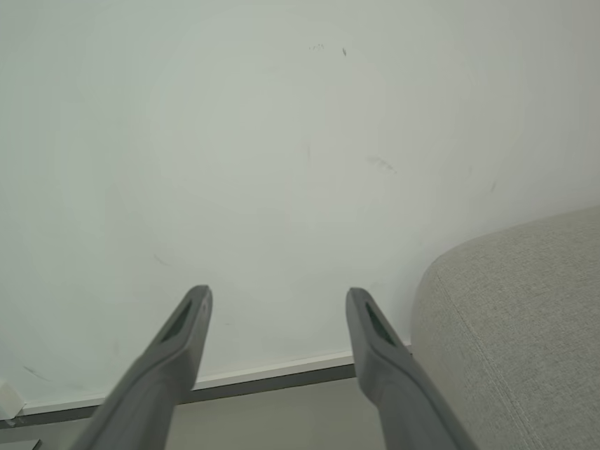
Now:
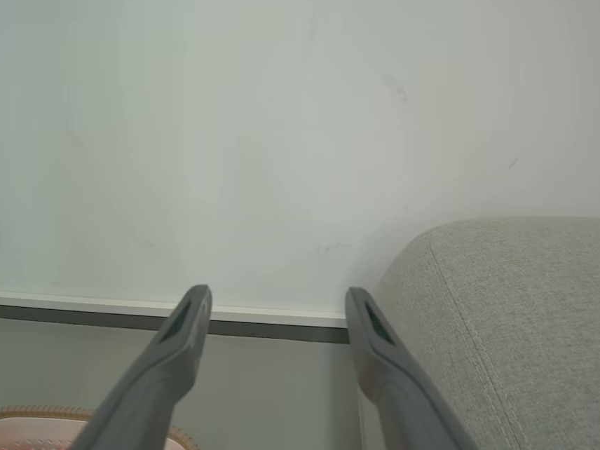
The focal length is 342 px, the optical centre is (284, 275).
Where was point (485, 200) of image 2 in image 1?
[483, 218]
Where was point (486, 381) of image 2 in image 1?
[484, 359]
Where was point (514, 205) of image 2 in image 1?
[510, 215]
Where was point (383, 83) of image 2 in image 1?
[368, 163]
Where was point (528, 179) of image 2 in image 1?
[512, 193]
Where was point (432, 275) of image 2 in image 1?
[441, 294]
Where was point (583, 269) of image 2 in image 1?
[544, 262]
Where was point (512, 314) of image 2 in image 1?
[494, 309]
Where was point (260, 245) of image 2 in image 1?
[312, 303]
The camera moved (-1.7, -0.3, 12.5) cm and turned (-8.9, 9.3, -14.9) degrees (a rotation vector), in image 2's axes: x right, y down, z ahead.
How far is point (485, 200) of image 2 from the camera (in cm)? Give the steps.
In image 1: (483, 218)
Lens distortion: small
With the camera's turn undone = (483, 218) rotated by (8.9, -9.3, 14.9) degrees = (433, 213)
Shift in x = 433 - 485 = -52 px
Pixels from centre = 433 - 284 = 149 px
Depth = (focal length * move right - pixels from centre * move ahead) / shift = (342 * (-1.7) - 149 * 12.5) / (-52) = (-581.4 - 1862.5) / (-52) = -2443.9 / (-52) = 47.0 cm
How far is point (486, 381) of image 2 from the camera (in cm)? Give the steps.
In image 1: (484, 359)
Lens distortion: small
With the camera's turn undone = (484, 359) rotated by (8.9, -9.3, 14.9) degrees = (392, 337)
Shift in x = 392 - 486 = -94 px
Pixels from centre = 392 - 284 = 108 px
Depth = (focal length * move right - pixels from centre * move ahead) / shift = (342 * (-1.7) - 108 * 12.5) / (-94) = (-581.4 - 1350) / (-94) = -1931.4 / (-94) = 20.5 cm
